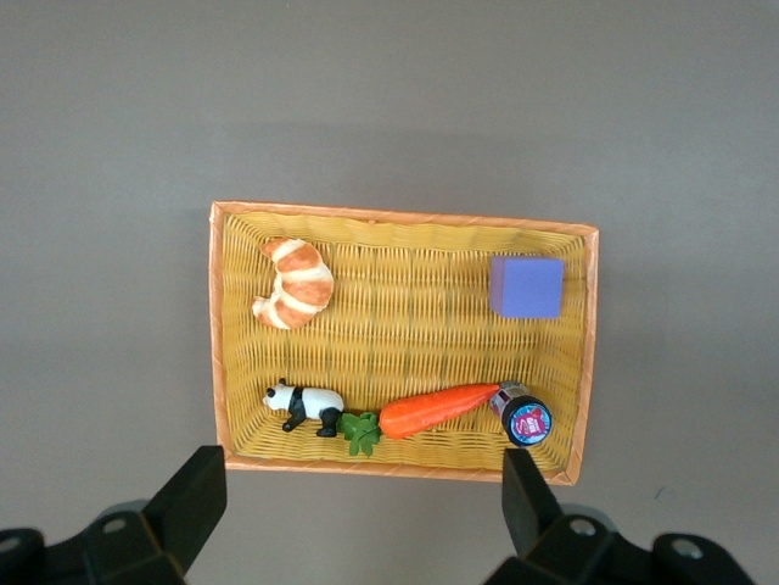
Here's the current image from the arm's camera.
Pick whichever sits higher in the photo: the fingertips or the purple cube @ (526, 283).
the purple cube @ (526, 283)

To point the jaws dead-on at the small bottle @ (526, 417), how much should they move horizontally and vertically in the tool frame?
right by 0.145 m, down by 0.086 m

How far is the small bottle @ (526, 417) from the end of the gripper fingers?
0.351 m

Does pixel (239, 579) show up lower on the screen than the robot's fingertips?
yes

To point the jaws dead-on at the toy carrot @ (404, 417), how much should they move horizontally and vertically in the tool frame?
right by 0.022 m, down by 0.104 m

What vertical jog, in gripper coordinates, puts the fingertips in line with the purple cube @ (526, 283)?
up by 0.049 m

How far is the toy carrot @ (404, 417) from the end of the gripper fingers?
0.374 m

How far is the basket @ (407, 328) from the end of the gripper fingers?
0.387 m

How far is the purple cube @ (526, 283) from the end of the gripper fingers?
0.356 m

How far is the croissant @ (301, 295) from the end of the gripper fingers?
0.343 m

